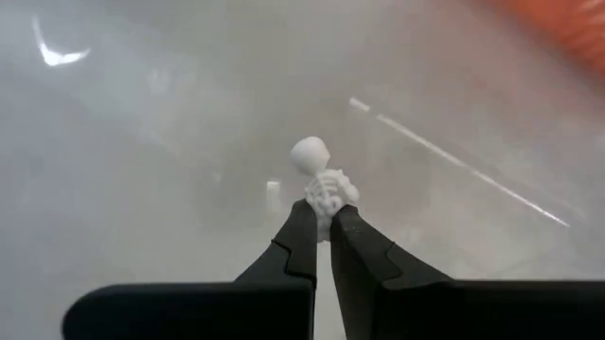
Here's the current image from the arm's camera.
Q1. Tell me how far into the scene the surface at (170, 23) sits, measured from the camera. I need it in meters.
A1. around 0.145 meters

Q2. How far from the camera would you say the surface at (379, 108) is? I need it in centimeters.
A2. around 14.7 centimeters

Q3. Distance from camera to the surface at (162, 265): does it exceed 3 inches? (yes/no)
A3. yes

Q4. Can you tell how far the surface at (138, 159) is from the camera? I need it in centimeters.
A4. around 15.5 centimeters

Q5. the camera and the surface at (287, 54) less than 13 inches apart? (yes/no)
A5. yes

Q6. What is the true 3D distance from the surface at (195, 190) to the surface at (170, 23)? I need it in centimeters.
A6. around 8.0 centimeters

